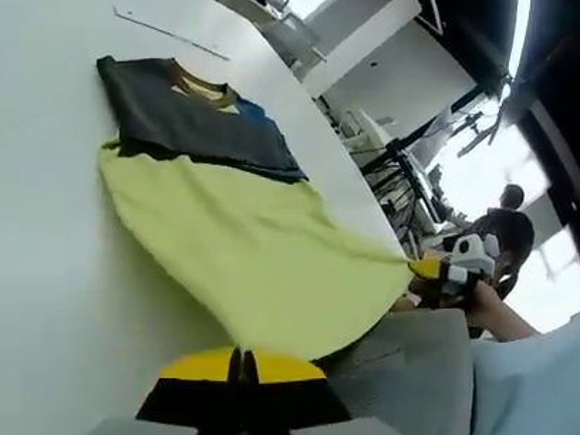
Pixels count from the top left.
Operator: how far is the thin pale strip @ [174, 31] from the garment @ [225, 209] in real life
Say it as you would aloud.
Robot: Forty-five centimetres
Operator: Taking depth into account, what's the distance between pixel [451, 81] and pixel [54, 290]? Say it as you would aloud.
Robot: Five hundred fifty-four centimetres
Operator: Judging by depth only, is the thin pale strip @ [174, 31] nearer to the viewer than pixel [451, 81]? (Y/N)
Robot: Y
